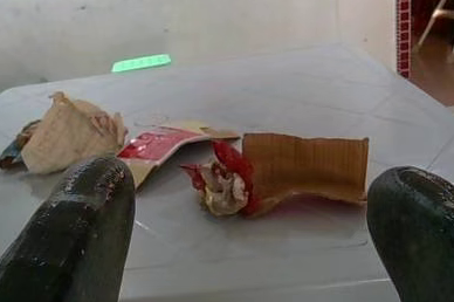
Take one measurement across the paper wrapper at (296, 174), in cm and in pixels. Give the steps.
True span ≈ 9.6 cm
Opposite edges: (253, 174), (365, 174)
Span in pixels = 365 - 253 = 112 px
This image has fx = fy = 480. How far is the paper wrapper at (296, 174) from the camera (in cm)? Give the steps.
Distance from the camera = focal length * true span / span in pixels = 480 * 9.6 / 112 = 41.1 cm
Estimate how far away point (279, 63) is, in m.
0.893
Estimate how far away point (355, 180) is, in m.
0.407
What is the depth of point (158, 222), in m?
0.398
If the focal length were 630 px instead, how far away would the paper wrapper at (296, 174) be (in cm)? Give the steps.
Distance from the camera = focal length * true span / span in pixels = 630 * 9.6 / 112 = 54.0 cm
